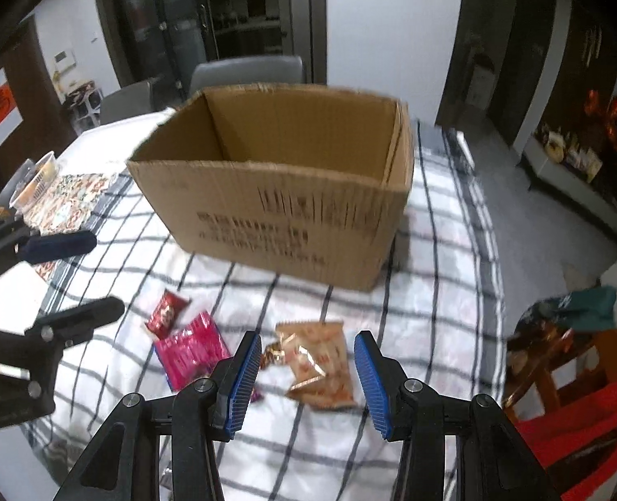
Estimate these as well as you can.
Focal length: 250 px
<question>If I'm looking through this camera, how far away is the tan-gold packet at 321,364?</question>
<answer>18.5cm.</answer>
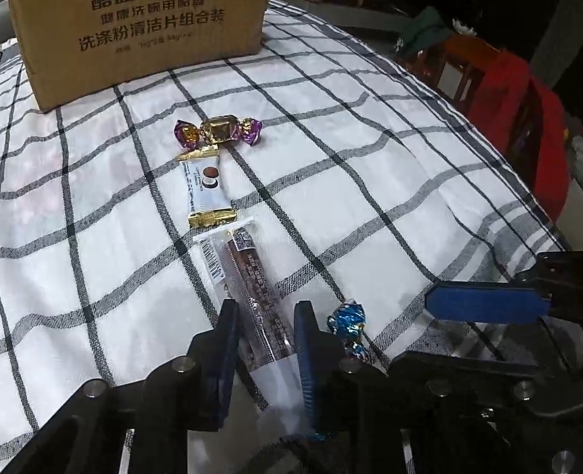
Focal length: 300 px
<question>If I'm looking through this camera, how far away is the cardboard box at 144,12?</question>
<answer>16.9cm.</answer>
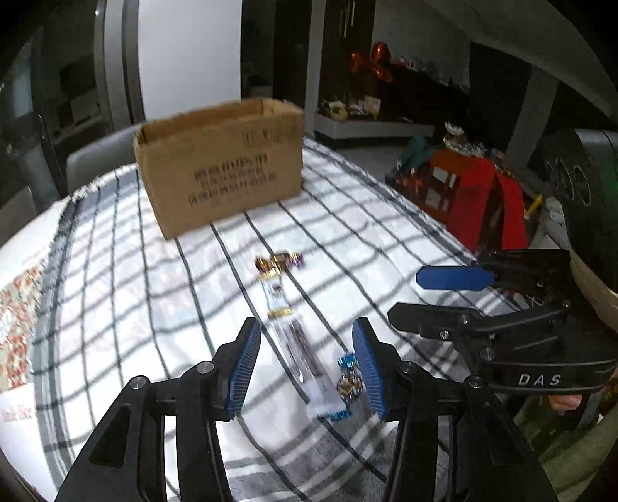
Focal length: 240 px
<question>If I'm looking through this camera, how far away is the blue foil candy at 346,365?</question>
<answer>19.4cm.</answer>
